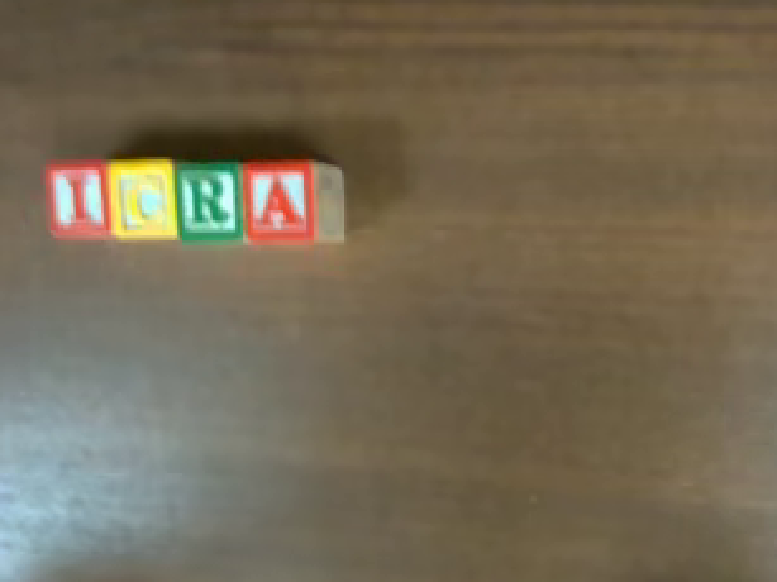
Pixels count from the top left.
If the image were flipped top to bottom before planning, on which side, left or right, would the word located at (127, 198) appear?
Answer:
left
Would pulling the word to the left bring it closer to the centre of the photo?
Answer:
no
